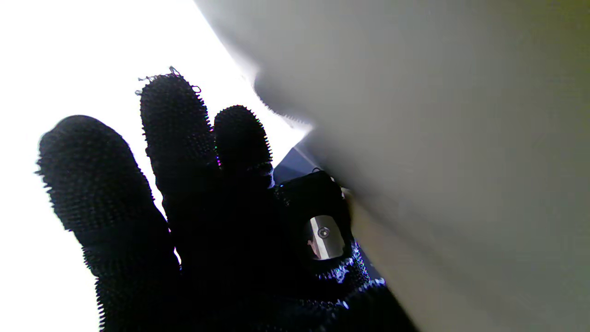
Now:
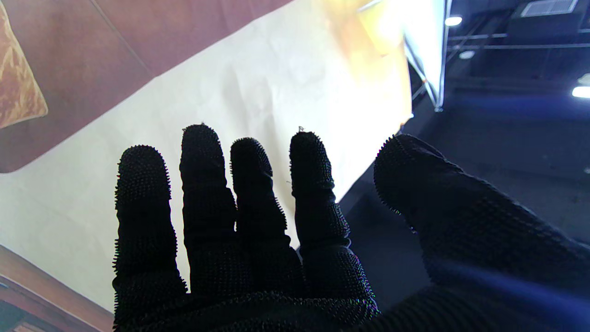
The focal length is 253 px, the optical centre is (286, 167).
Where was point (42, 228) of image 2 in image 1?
out of view
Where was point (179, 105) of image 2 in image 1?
[13, 54]
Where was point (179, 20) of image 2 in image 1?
out of view
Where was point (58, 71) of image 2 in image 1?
out of view
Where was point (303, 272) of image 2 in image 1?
on the gripper
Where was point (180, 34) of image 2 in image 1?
out of view
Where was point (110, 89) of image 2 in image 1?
out of view
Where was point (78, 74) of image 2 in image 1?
out of view
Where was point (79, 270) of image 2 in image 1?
out of view
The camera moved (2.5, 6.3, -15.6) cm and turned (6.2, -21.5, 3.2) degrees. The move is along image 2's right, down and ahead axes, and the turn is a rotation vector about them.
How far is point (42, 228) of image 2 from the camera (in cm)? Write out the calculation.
In image 1: out of view, so can't triangulate
Estimated depth ≈ 65.1 cm
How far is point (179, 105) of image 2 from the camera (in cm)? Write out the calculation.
In image 1: (13, 54)
Lens distortion: too large to triangulate
Estimated depth ≈ 75.0 cm
